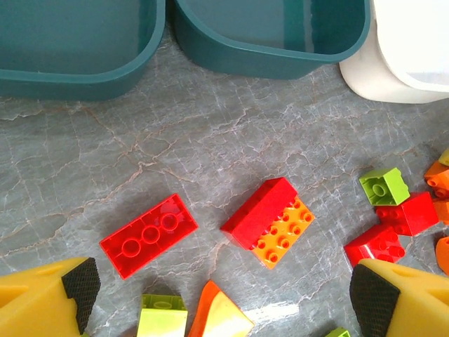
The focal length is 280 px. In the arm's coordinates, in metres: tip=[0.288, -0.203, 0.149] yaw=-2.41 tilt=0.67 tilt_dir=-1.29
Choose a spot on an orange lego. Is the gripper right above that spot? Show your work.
Orange lego: pixel (295, 219)
Spot straight below the gripper: (174, 238)
Offset right in the image ≈ 0.109 m
Offset up in the image ≈ 0.011 m
Image right, in the arm's axes = (cos(yaw), sin(yaw)) = (cos(-2.41), sin(-2.41)) = (-0.744, -0.668)
Image up, in the arm's axes = (-sin(yaw), cos(yaw)) = (0.668, -0.744)
Move = offset right × image right + offset up × image up = 0.109 × (-0.744, -0.668) + 0.011 × (0.668, -0.744) = (-0.074, -0.081) m
New position = tip + move = (0.288, -0.203) + (-0.074, -0.081) = (0.214, -0.284) m
Length of the move = √((-0.074)² + (-0.081)²) = 0.110 m
Lined up (within 0.02 m)? 0.110 ≥ 0.02, so no
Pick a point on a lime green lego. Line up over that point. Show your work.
Lime green lego: pixel (386, 189)
Spot straight below the gripper: (174, 238)
Offset right in the image ≈ 0.200 m
Offset up in the image ≈ 0.037 m
Image right, in the arm's axes = (cos(yaw), sin(yaw)) = (cos(-2.41), sin(-2.41)) = (-0.744, -0.668)
Image up, in the arm's axes = (-sin(yaw), cos(yaw)) = (0.668, -0.744)
Move = offset right × image right + offset up × image up = 0.200 × (-0.744, -0.668) + 0.037 × (0.668, -0.744) = (-0.124, -0.161) m
New position = tip + move = (0.288, -0.203) + (-0.124, -0.161) = (0.164, -0.364) m
Length of the move = √((-0.124)² + (-0.161)²) = 0.203 m
Lined up before moving (within 0.02 m)? 0.203 ≥ 0.02, so no
